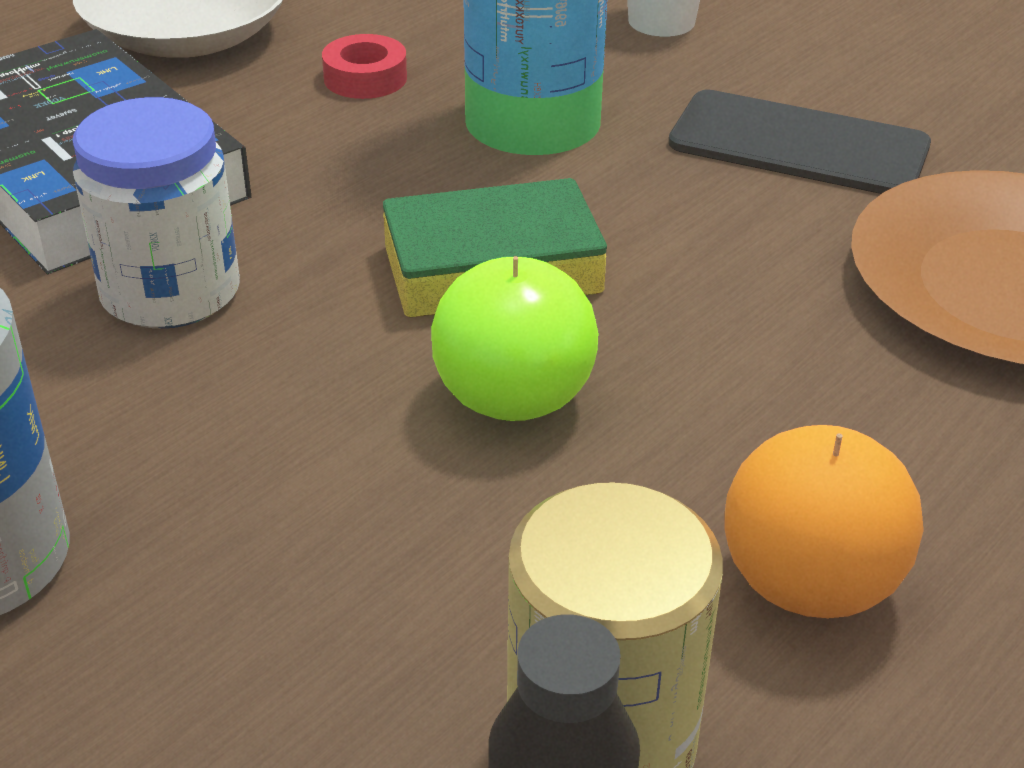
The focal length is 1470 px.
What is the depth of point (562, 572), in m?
0.50
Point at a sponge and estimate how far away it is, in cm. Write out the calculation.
Pixel: (489, 231)
Endpoints: (389, 259), (601, 234)
Apparent size = √((601 - 389)² + (259 - 234)²) = 213 px
Actual size ≈ 11.5 cm
Depth = focal length · actual size / apparent size = 1470 · 11.5 / 213 = 79.4 cm
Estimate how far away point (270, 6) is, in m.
1.04
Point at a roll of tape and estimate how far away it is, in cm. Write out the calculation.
Pixel: (364, 66)
Endpoints: (323, 66), (406, 66)
Apparent size = 406 - 323 = 83 px
Actual size ≈ 5.5 cm
Depth = focal length · actual size / apparent size = 1470 · 5.5 / 83 = 97.4 cm
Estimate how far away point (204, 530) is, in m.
0.67
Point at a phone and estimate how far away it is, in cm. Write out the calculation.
Pixel: (800, 141)
Endpoints: (680, 118), (922, 166)
Apparent size = √((922 - 680)² + (166 - 118)²) = 247 px
Actual size ≈ 15.3 cm
Depth = focal length · actual size / apparent size = 1470 · 15.3 / 247 = 91.1 cm
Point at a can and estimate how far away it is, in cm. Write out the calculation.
Pixel: (631, 590)
Endpoints: (508, 607), (712, 637)
Apparent size = √((712 - 508)² + (637 - 607)²) = 206 px
Actual size ≈ 7.1 cm
Depth = focal length · actual size / apparent size = 1470 · 7.1 / 206 = 50.7 cm
